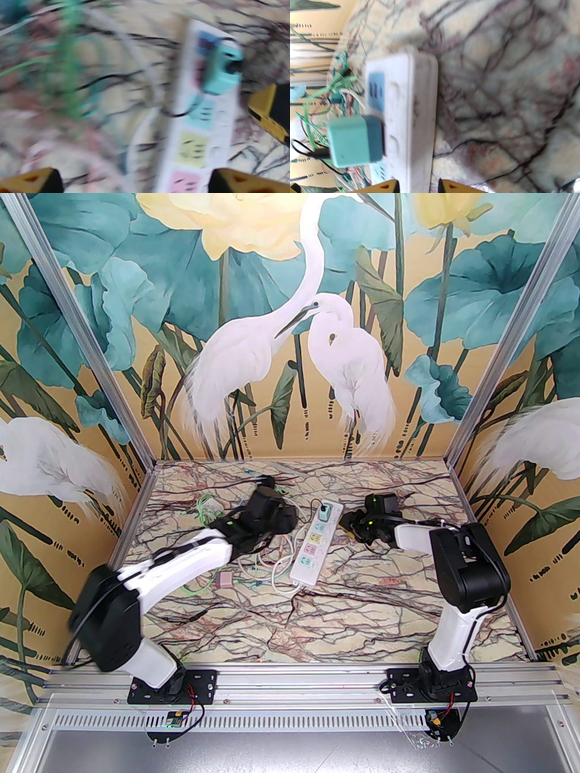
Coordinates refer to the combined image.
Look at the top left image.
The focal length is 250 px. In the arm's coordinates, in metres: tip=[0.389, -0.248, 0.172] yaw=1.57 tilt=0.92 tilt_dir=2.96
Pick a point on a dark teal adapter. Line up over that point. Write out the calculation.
Dark teal adapter: pixel (8, 2)
Where the gripper would land: (88, 167)
Offset right in the picture ≈ -0.100 m
Offset up in the picture ≈ 0.158 m
Picture right, in the arm's axes = (cos(yaw), sin(yaw)) = (cos(1.57), sin(1.57)) = (0.001, 1.000)
Picture up, in the arm's axes = (-sin(yaw), cos(yaw)) = (-1.000, 0.001)
Move = offset right * picture right + offset up * picture up = -0.100 * (0.001, 1.000) + 0.158 * (-1.000, 0.001) = (-0.158, -0.100) m
Target = tip + move = (0.389, -0.248) + (-0.158, -0.100) = (0.231, -0.348) m
Distance to move = sqrt((-0.158)^2 + (-0.100)^2) = 0.187 m
Already lined up (within 0.02 m)? 0.187 >= 0.02, so no
